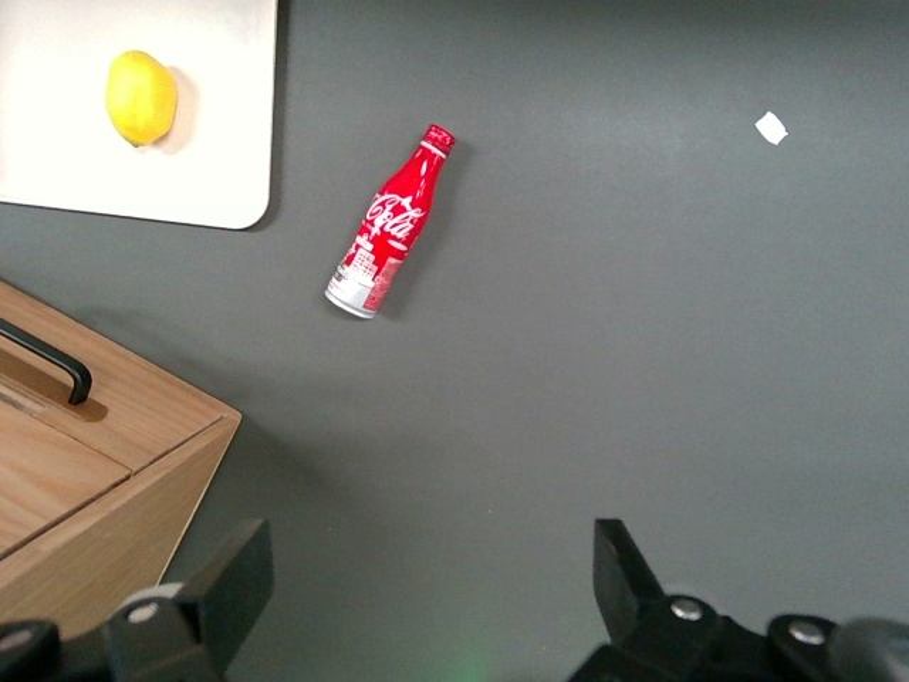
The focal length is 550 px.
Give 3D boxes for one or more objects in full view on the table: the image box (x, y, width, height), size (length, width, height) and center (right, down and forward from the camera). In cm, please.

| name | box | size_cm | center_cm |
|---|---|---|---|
| red coca-cola bottle | [325, 125, 129, 193] | [18.4, 5.0, 5.8] | [-5.3, -11.1, 51.6] |

